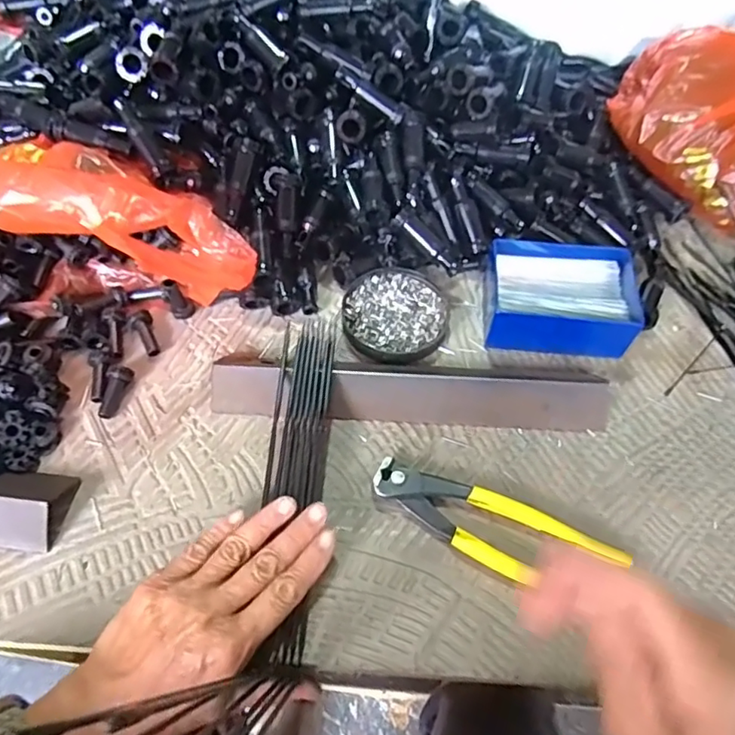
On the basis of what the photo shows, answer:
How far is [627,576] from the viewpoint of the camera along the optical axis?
22.9 cm

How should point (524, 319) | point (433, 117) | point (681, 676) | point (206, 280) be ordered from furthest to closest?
point (433, 117) > point (524, 319) > point (206, 280) > point (681, 676)

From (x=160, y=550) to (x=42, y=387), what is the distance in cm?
14.7

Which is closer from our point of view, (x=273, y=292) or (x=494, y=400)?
(x=494, y=400)

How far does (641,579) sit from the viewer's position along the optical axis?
22.6cm

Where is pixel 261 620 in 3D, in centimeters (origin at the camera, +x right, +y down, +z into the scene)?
(-5.9, 14.0, 31.9)

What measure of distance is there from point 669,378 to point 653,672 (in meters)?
0.28

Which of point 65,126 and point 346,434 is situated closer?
point 346,434

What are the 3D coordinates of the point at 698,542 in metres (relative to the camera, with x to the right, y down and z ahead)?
(0.216, 0.114, 0.375)

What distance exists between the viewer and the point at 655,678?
0.720 ft

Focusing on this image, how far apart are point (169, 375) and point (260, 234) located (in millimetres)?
131

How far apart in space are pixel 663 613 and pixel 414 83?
454 mm

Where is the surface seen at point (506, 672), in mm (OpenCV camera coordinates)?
(80, 174, 329)

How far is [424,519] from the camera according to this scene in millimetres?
372

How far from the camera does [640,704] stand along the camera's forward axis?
223 millimetres

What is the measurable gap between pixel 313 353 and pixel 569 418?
189 millimetres

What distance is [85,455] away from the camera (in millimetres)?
398

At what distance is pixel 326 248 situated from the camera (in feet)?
1.52

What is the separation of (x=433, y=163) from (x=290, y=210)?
0.13m

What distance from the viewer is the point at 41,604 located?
1.144 ft

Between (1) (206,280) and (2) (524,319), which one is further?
(2) (524,319)

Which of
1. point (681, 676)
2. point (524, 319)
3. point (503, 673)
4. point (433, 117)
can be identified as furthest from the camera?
point (433, 117)

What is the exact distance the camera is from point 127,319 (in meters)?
0.45
